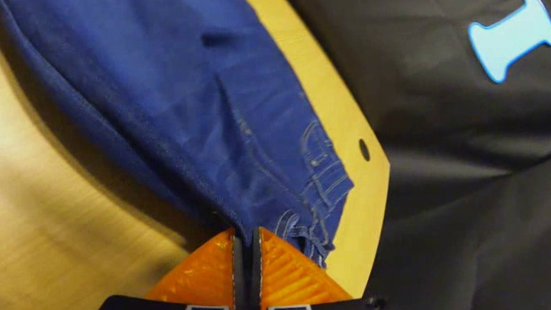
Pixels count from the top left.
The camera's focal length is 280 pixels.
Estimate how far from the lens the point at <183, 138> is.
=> 191 millimeters
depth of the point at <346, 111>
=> 555 millimeters
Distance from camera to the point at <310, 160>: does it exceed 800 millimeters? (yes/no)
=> no
